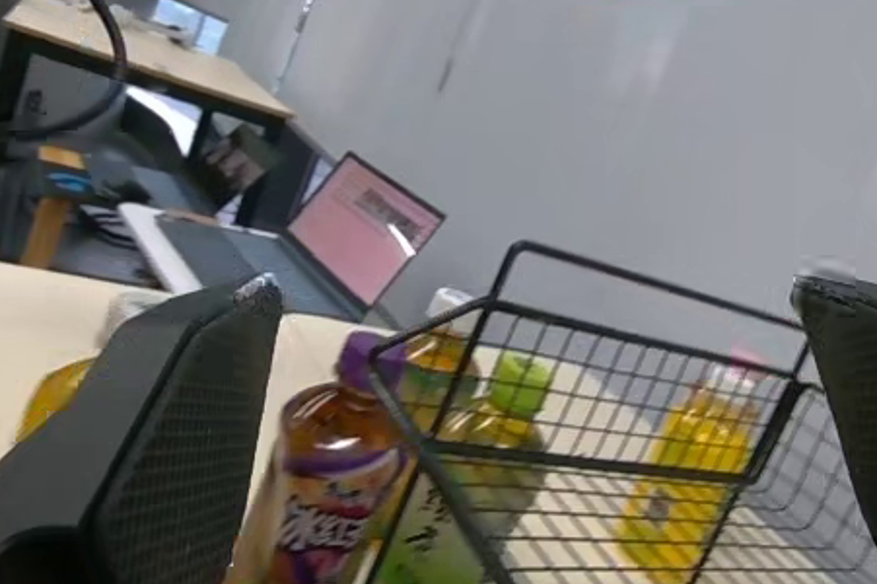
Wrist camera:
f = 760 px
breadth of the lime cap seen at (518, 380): 1 in
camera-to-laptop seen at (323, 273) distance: 49 in
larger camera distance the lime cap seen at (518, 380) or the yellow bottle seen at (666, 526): the yellow bottle
